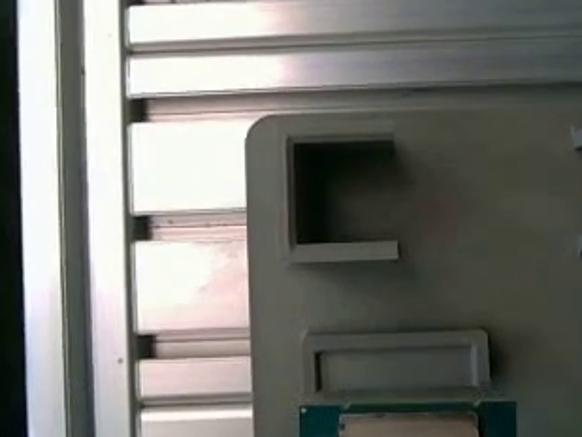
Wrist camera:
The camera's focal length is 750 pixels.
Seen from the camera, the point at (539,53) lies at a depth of 9.7 in.
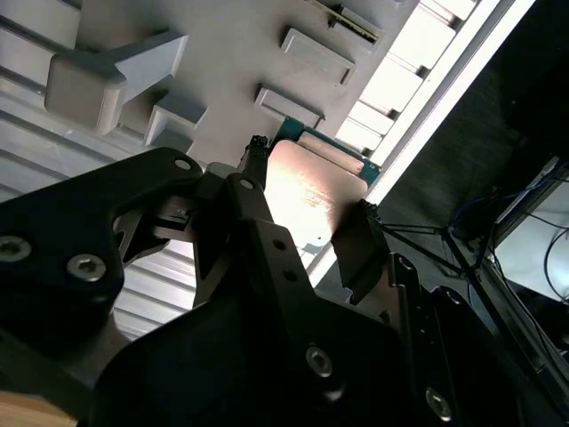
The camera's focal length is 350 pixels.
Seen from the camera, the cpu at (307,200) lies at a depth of 5.8 in.
